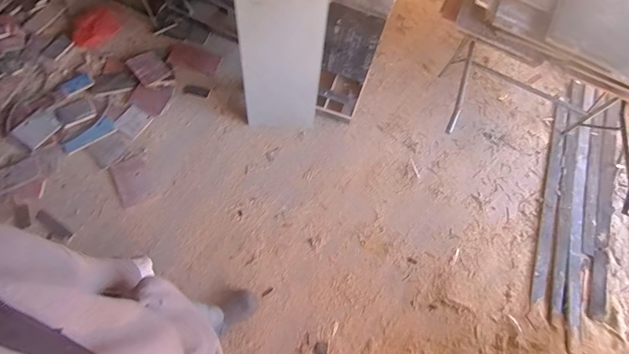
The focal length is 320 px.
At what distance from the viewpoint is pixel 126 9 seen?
192.1 cm

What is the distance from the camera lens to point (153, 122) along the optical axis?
1765mm

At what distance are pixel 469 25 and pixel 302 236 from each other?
1262 millimetres

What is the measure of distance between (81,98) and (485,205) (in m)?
2.296

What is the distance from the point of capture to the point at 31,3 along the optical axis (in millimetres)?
1912

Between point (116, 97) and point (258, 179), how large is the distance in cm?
90.8

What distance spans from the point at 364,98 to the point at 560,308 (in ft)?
5.006

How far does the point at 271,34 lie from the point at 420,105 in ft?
3.521

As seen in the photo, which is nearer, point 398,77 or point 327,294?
point 327,294

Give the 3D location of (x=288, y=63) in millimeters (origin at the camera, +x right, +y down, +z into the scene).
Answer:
(-125, -544, 1550)

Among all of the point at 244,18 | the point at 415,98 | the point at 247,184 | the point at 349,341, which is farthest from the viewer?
the point at 415,98

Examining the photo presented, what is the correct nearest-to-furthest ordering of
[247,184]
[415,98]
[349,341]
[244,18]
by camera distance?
[244,18] < [349,341] < [247,184] < [415,98]

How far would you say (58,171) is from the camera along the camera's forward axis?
5.143ft

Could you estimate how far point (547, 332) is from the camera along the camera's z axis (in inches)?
62.25

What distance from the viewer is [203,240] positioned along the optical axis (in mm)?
1573

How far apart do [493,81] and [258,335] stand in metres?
2.089

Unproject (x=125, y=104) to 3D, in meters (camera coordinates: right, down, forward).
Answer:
(-1.030, -0.396, 1.765)

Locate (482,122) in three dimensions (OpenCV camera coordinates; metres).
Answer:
(1.049, -0.337, 2.021)

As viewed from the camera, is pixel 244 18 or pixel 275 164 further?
pixel 275 164

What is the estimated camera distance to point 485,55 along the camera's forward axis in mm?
2215

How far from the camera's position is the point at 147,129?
5.733 ft

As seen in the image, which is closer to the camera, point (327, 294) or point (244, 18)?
point (244, 18)

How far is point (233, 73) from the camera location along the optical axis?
187.9 cm
